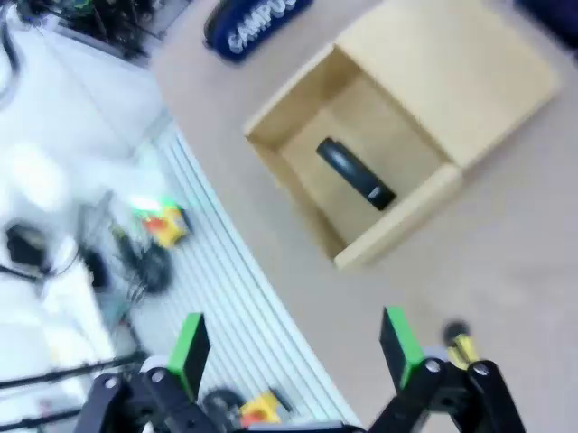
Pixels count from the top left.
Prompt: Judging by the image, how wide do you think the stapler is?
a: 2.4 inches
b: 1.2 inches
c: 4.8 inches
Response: b

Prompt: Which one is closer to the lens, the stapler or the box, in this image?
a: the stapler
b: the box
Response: b

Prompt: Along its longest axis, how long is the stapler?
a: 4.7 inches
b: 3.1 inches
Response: a

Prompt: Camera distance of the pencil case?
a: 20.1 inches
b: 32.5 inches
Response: a

